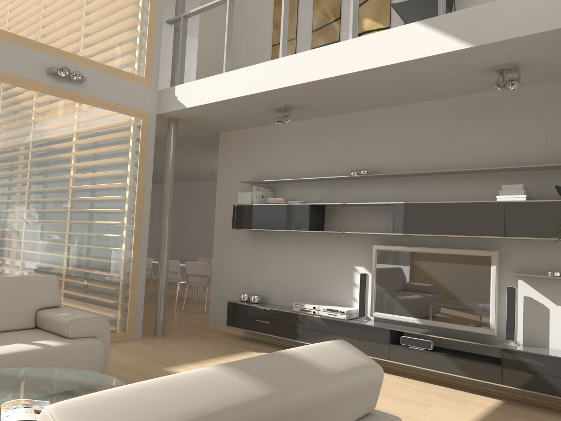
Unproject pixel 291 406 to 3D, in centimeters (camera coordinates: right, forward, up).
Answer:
(3, 145, -58)

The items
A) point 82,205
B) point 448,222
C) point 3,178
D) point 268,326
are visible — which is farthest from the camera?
point 268,326

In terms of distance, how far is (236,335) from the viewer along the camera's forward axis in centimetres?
624

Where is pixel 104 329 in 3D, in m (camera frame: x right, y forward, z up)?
(-1.40, 3.85, -0.95)

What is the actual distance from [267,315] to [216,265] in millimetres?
1343

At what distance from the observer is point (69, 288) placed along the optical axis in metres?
5.11

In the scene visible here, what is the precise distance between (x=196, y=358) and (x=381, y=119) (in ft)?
10.3

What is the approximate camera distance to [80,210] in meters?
5.20

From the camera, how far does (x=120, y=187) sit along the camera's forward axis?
556cm

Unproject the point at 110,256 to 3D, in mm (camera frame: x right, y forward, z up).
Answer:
(-1909, 5469, -521)

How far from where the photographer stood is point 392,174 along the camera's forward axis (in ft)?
15.9

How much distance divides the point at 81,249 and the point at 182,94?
207cm

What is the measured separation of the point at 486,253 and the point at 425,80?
1.62 meters

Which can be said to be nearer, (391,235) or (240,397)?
(240,397)

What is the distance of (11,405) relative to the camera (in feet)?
7.47

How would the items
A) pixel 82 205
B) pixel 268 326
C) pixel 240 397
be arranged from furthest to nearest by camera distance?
1. pixel 268 326
2. pixel 82 205
3. pixel 240 397

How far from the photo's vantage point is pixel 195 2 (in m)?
8.67

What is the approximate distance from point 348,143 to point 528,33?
2380mm

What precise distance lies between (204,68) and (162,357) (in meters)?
4.22

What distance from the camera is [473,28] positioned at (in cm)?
351

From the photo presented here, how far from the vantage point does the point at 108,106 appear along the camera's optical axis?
215 inches

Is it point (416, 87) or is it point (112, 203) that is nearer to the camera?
point (416, 87)

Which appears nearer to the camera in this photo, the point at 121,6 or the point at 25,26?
the point at 25,26
